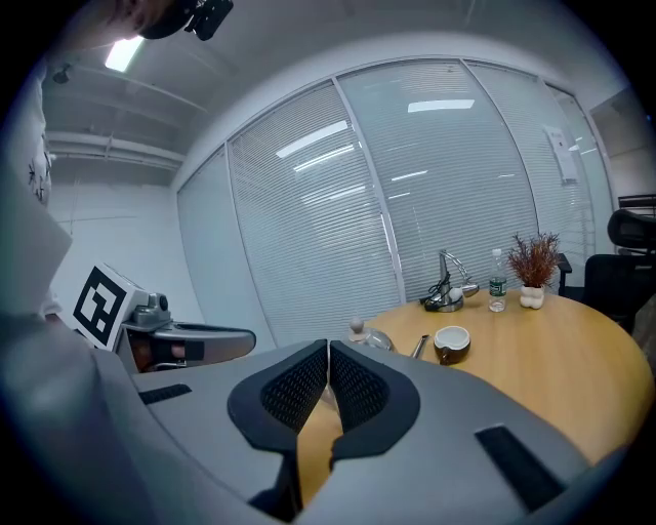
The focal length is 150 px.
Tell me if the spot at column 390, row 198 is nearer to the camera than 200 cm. Yes.
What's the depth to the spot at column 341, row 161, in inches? About 33.3 in.
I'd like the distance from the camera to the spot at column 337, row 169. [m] About 0.863 m.
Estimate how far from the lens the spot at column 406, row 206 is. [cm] About 78.0 cm.
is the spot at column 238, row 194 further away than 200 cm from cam No.
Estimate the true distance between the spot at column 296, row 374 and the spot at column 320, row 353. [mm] About 28 mm.
